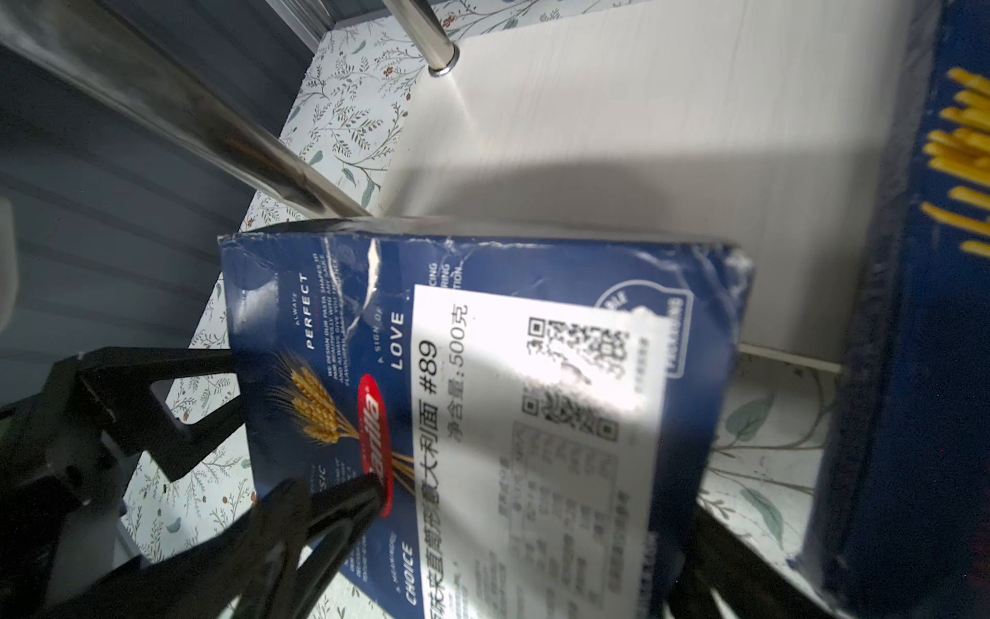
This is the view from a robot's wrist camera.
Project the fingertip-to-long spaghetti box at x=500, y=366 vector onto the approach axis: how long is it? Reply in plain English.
0.5 cm in the pointing direction.

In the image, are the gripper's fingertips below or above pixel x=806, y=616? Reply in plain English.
In the image, the gripper's fingertips are above pixel x=806, y=616.

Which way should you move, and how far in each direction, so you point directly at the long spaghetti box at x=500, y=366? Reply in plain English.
0.6 cm to the right and 3.8 cm up.

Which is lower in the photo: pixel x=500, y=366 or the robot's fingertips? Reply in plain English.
In the photo, the robot's fingertips appear lower than pixel x=500, y=366.

